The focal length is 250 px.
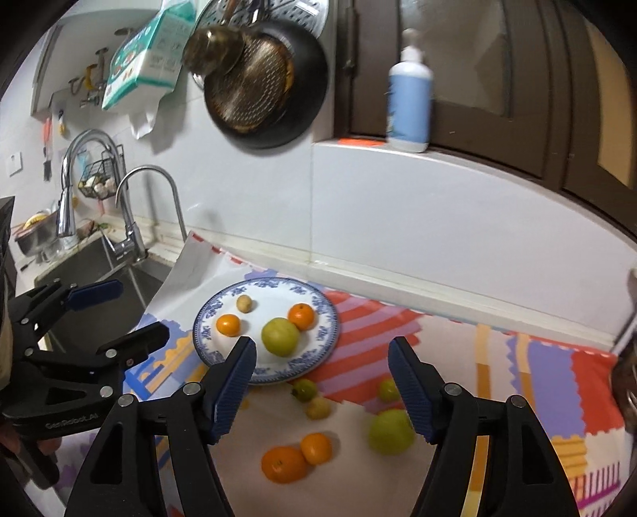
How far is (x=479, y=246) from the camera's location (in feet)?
0.991

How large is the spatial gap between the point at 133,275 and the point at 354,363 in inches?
22.07

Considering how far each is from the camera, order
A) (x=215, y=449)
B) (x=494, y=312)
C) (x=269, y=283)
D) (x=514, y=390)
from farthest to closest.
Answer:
(x=269, y=283), (x=494, y=312), (x=514, y=390), (x=215, y=449)

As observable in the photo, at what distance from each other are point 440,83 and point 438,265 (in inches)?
11.57

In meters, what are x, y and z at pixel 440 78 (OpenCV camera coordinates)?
(0.182, -0.303, 0.256)

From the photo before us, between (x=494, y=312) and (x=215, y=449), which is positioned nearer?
(x=215, y=449)

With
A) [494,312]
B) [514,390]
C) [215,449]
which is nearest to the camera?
[215,449]

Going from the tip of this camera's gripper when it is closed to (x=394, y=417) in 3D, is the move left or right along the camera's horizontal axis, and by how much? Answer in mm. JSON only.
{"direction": "right", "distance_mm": 69}

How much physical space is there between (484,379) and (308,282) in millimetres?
337

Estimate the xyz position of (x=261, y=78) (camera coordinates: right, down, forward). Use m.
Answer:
(-0.083, -0.265, 0.247)

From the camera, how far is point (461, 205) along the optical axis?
11.25 inches

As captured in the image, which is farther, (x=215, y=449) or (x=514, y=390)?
(x=514, y=390)

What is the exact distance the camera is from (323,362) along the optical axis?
31.0cm

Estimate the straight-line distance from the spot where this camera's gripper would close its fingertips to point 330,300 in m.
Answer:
0.277

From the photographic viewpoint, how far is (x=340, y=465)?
0.637 ft

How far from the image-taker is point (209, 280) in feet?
1.494

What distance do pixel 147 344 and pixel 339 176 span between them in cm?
31.6

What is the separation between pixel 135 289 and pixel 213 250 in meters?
0.230

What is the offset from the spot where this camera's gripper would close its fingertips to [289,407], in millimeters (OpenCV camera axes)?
(-39, 118, 124)

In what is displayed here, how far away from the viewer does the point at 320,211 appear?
1.242 ft

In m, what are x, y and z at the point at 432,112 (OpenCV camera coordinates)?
(0.167, -0.246, 0.286)

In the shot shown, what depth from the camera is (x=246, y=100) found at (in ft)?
0.902

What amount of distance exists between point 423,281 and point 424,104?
10.46 inches

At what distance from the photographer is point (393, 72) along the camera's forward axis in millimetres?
235

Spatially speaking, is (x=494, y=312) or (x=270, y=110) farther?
(x=494, y=312)

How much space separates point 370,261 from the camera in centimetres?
39.1

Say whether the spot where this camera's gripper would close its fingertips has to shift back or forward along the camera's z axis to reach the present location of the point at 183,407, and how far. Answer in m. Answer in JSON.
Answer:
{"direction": "back", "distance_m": 0.067}
